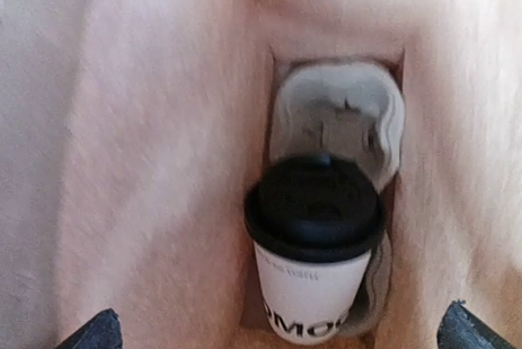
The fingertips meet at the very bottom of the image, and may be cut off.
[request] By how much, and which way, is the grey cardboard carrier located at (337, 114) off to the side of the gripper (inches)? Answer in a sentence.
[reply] The off-center distance of the grey cardboard carrier located at (337, 114) from the gripper centerline is 1.7 inches to the right.
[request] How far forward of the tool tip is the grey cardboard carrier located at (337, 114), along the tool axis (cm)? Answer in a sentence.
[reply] To be level with the grey cardboard carrier located at (337, 114), the gripper must still advance 19.8 centimetres.
